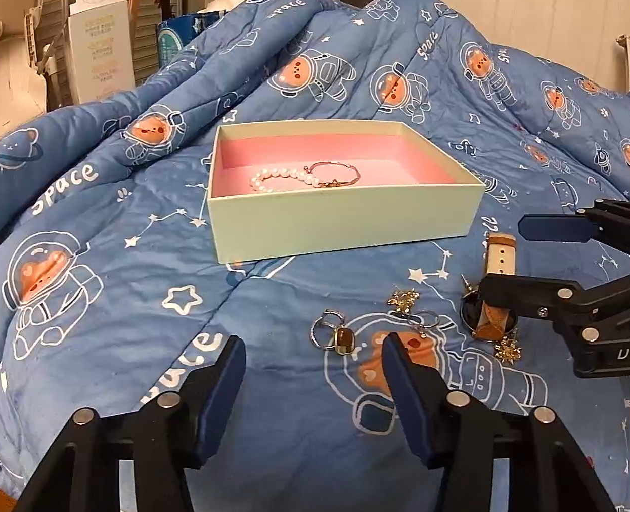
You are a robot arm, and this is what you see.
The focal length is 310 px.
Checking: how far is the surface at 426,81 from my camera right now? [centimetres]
39.8 centimetres

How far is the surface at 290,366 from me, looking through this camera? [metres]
0.142 metres

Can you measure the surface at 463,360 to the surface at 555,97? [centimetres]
60.0 centimetres

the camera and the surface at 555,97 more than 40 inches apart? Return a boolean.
false

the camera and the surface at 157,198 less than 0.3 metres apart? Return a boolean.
true

